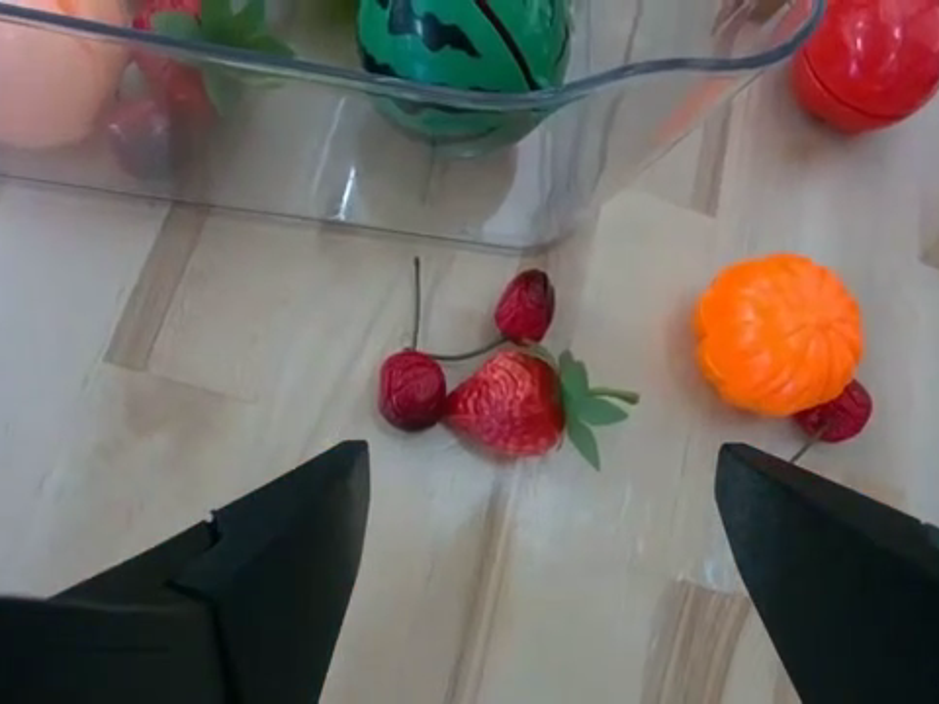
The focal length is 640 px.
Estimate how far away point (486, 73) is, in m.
0.16
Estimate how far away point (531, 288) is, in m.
0.20
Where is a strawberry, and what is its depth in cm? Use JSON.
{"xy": [525, 401], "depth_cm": 17.4}
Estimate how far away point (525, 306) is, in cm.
19.4
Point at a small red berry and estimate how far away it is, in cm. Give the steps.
Position in the image: (411, 374)
Endpoints: (411, 351), (411, 431)
Apparent size = 431 - 351 = 80 px
Actual size: about 2.3 cm
Depth = focal length * actual size / apparent size = 640 * 2.3 / 80 = 18.4 cm
